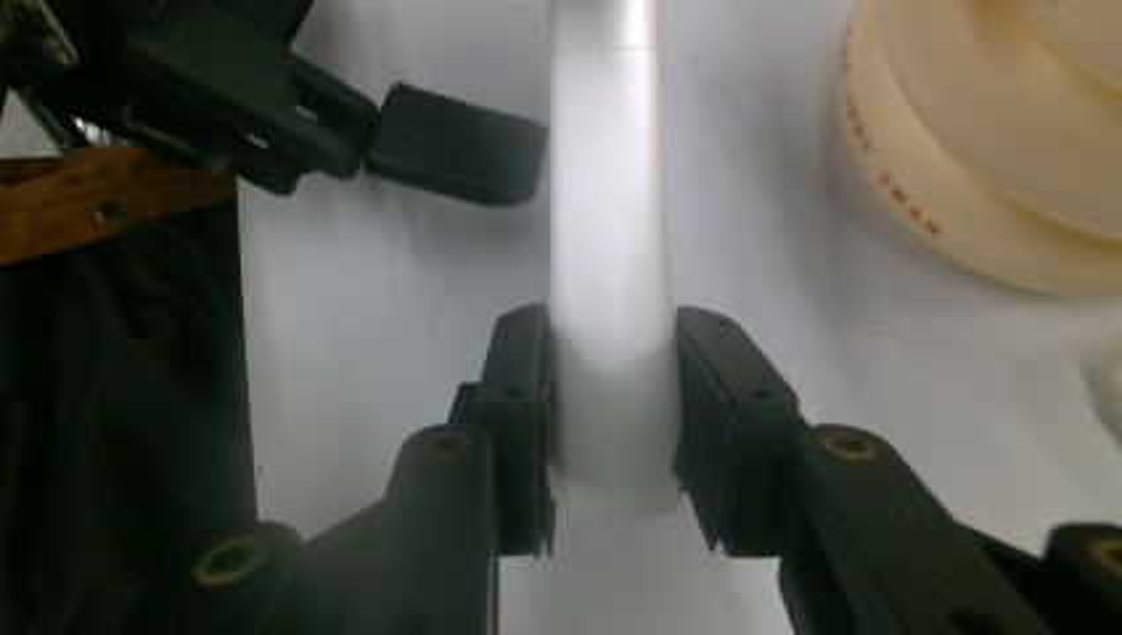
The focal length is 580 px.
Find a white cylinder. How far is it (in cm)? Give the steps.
Location: (609, 265)
Edge pixels: (550, 258), (667, 256)
Apparent span = √((667 - 550)² + (258 - 256)²) = 117 px
Real span ≈ 1.7 cm
Depth = focal length · real span / apparent span = 580 · 1.7 / 117 = 8.4 cm
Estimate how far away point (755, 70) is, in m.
0.159
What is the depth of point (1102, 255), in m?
0.106
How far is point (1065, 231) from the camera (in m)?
0.104
